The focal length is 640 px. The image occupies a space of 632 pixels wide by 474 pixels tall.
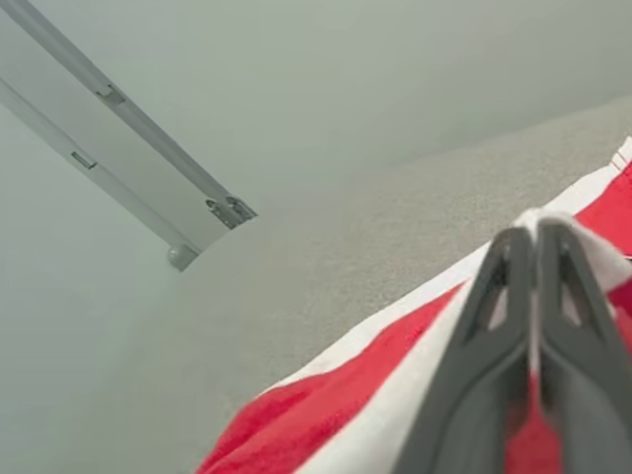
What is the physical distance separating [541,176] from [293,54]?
55.6cm

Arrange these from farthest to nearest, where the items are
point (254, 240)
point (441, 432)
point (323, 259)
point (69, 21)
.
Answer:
point (69, 21) > point (254, 240) > point (323, 259) > point (441, 432)

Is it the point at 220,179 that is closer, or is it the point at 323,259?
the point at 323,259

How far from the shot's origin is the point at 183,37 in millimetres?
925

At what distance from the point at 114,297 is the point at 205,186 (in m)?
0.224

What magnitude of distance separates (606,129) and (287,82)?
1.988ft

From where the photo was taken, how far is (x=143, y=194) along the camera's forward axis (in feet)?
3.608

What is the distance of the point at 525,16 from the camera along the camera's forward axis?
2.142 feet

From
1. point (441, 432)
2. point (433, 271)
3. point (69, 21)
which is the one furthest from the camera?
point (69, 21)

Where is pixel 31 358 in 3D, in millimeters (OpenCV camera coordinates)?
(-356, 155, 976)

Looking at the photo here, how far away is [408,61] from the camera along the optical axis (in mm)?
777

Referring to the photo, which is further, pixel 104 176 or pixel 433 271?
pixel 104 176

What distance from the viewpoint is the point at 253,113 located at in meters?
0.983

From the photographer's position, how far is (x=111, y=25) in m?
0.970

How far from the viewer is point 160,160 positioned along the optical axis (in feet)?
3.689

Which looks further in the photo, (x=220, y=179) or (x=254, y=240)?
(x=220, y=179)

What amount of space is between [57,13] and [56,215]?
0.282 metres

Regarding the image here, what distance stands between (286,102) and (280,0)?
16.5 centimetres

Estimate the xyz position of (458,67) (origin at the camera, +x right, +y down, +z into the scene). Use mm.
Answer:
(164, -204, 748)

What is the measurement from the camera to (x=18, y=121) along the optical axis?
1.016 metres

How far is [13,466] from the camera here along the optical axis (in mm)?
938

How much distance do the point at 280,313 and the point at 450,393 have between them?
38.7 centimetres

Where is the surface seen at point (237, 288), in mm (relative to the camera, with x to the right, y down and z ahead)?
(-57, 39, 540)
